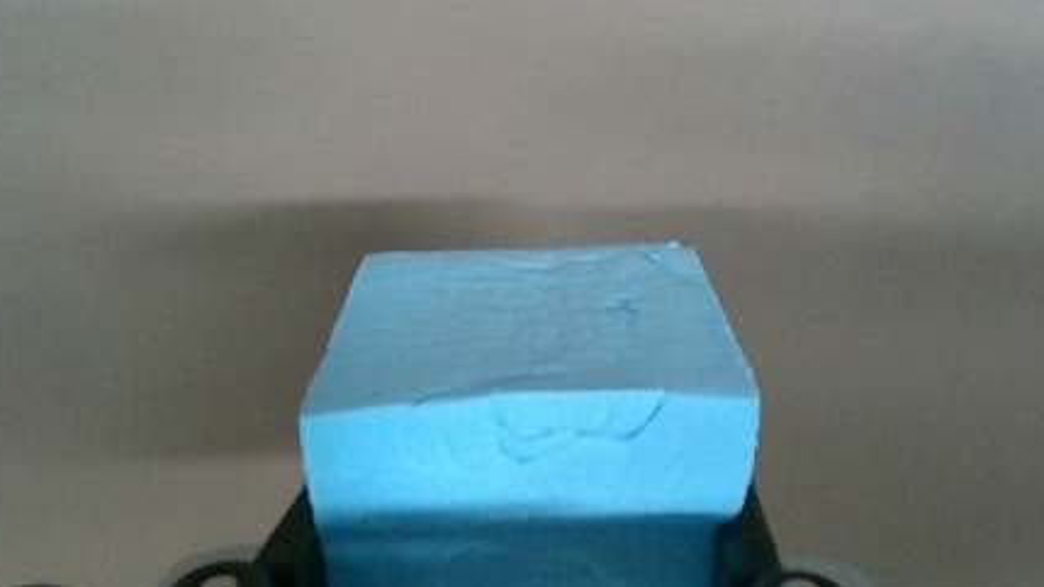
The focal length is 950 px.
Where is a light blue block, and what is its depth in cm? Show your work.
Pixel: (529, 427)
Opposite edges: (314, 508), (742, 496)
Span in the image = sqrt((742 - 314)^2 + (508 - 496)^2) = 428 px
Real span: about 6.0 cm
Distance from the camera = focal length * real span / span in the image = 950 * 6.0 / 428 = 13.3 cm
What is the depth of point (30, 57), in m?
0.225
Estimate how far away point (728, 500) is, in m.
0.136
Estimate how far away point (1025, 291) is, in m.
0.288
